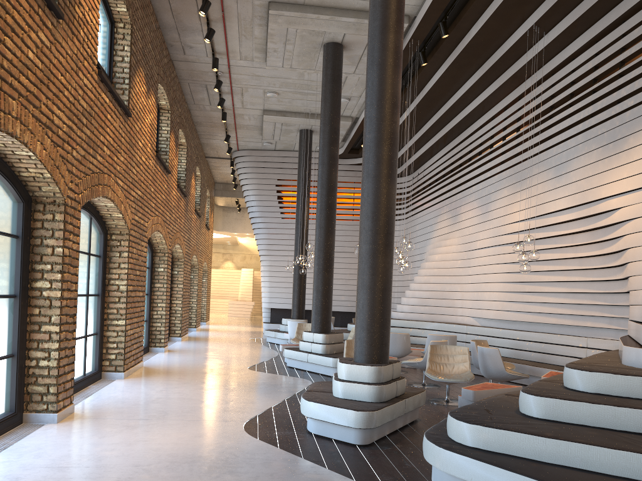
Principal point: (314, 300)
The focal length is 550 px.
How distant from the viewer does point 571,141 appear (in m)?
8.31

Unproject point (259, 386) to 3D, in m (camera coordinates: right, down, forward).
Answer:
(-0.82, 1.28, 8.19)

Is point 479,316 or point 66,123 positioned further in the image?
point 479,316

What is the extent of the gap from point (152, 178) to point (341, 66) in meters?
4.01

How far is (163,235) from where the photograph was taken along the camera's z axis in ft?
37.3

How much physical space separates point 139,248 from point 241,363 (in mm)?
3042

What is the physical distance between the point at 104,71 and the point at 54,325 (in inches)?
153

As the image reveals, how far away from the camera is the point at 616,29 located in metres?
7.47

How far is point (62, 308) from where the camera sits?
18.2 feet

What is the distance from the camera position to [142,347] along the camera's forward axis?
970 centimetres

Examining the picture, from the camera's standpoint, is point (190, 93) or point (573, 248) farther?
point (190, 93)

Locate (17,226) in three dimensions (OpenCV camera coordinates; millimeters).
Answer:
(-2833, -706, 5277)

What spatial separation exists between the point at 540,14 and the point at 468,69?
2.40m

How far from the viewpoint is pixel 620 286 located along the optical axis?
25.6 feet

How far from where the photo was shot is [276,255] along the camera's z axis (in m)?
18.7

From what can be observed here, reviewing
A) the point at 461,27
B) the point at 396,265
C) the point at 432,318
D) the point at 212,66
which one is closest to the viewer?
the point at 461,27

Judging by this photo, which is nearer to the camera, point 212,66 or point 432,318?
point 212,66

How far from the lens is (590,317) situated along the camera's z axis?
29.0ft

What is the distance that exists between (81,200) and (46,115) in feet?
3.99

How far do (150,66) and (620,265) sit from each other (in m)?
7.99

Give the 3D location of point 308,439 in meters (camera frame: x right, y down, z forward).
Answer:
(-0.06, 1.35, 5.32)

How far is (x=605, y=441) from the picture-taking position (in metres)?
3.48

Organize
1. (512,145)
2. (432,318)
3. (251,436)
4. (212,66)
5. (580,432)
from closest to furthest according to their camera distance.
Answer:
(580,432)
(251,436)
(512,145)
(212,66)
(432,318)
